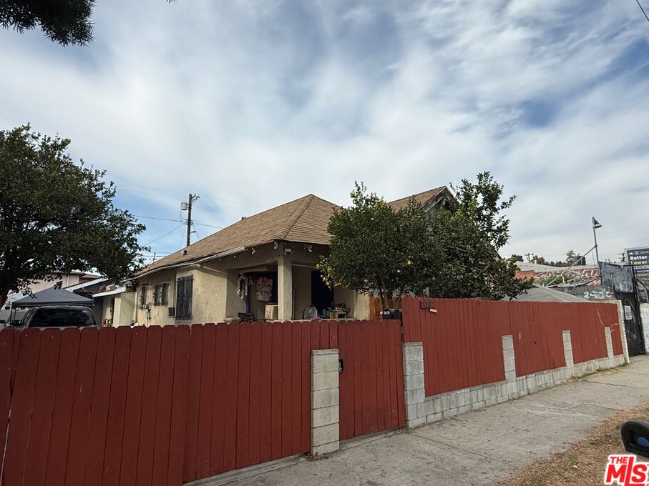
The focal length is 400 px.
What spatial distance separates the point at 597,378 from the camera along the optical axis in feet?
35.8

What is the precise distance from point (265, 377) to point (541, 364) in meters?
7.76

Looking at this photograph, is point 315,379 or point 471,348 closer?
point 315,379

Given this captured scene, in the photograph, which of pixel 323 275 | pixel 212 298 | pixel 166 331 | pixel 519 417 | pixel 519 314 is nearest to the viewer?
pixel 166 331

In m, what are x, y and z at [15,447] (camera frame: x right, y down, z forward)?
(-2.54, 1.68, 3.23)

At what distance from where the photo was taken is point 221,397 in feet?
14.4

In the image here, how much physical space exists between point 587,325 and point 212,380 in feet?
39.2

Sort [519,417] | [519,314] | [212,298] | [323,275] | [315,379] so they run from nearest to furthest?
[315,379]
[519,417]
[519,314]
[323,275]
[212,298]

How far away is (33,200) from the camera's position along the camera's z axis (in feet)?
32.1

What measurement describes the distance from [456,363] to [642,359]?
40.2 feet

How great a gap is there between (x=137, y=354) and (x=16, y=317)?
17473mm

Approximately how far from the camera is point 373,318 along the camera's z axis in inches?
455

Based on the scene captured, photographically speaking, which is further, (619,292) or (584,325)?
(619,292)

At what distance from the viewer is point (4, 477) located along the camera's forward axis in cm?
317

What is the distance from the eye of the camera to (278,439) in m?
4.78

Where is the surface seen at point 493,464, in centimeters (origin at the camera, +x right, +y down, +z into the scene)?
(205, 268, 485)

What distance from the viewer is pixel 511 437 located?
588 cm

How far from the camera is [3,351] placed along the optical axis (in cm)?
326

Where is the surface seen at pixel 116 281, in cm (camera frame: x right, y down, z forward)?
(-655, 120, 1235)

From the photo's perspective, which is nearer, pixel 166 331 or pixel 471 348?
pixel 166 331

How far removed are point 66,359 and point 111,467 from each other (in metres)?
1.08

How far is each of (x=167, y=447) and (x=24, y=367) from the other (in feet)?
4.96

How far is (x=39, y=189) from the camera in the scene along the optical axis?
9986mm
